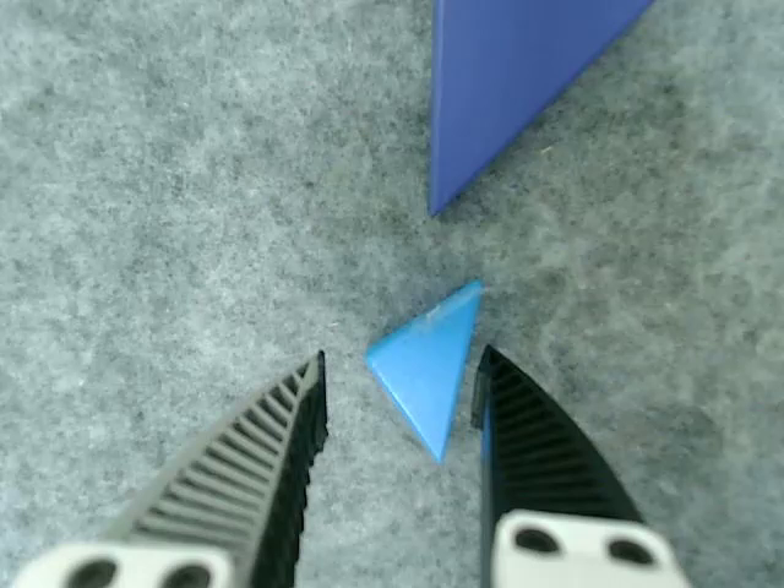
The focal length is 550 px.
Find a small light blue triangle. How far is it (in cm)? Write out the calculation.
Position in the image: (429, 369)
Edges: (369, 349), (463, 372)
Size in pixels = sqrt((463 - 369)^2 + (372 - 349)^2) = 97 px
Real size ≈ 2.4 cm
Depth = focal length * real size / size in pixels = 550 * 2.4 / 97 = 13.6 cm
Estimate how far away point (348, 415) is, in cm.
14.9
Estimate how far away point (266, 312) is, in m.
0.142
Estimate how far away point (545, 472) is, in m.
0.092
